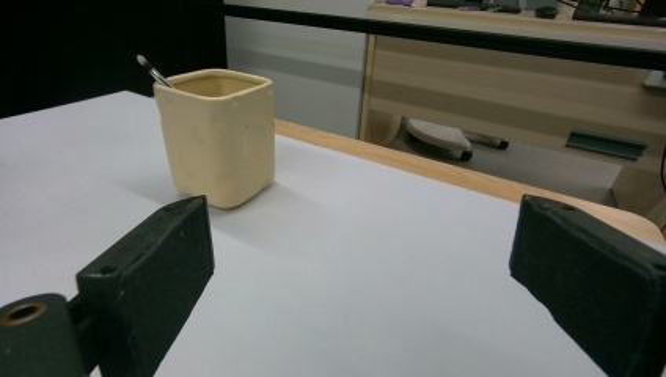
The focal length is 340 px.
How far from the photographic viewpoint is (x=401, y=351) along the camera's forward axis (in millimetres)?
206

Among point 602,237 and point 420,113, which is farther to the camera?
point 420,113

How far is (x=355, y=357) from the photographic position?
0.659ft

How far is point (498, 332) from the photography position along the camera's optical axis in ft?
0.723

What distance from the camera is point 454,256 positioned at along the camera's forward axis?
0.924 feet

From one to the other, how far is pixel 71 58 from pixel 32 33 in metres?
0.113

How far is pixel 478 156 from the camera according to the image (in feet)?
6.328

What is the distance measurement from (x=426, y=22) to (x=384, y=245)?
1.147 metres

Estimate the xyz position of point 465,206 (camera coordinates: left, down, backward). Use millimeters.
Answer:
(-136, 19, -348)

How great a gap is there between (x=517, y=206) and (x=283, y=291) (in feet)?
0.845

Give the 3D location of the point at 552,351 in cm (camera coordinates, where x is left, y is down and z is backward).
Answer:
(-13.7, 10.1, -21.0)

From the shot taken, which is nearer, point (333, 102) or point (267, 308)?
point (267, 308)

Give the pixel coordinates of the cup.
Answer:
[217, 135]

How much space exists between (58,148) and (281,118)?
1362mm

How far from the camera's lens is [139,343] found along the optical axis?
2.42 inches

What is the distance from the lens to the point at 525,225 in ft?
0.289

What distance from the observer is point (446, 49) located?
1276 millimetres

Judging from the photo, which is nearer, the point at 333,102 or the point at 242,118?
the point at 242,118
